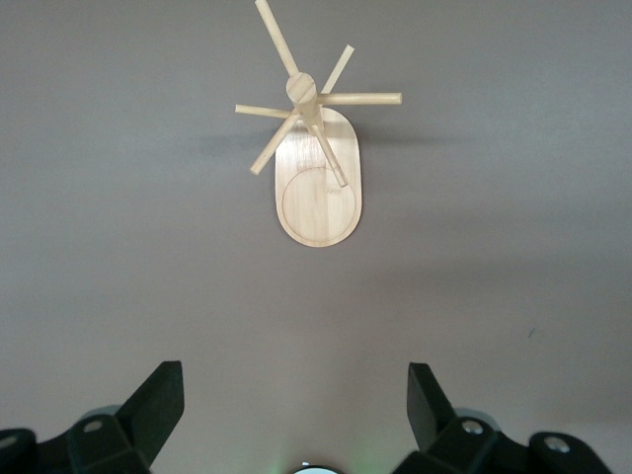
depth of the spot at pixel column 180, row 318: 0.662 m
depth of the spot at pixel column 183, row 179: 0.621 m
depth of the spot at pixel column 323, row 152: 0.599 m
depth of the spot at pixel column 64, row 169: 0.623 m
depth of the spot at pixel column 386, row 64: 0.584 m
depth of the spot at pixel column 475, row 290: 0.639 m
